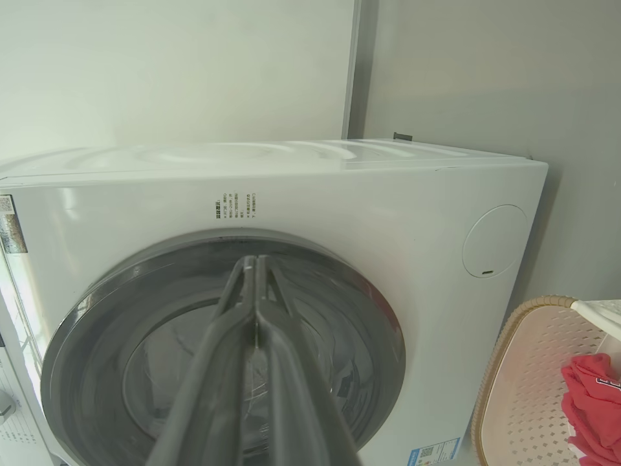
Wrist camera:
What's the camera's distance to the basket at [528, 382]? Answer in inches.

16.7 in

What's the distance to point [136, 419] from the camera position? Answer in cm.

42.9 cm

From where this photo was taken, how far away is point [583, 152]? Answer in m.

0.458 m

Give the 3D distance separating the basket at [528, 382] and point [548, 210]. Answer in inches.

9.7 in

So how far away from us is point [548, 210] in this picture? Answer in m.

0.505 m

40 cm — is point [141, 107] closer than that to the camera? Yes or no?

no

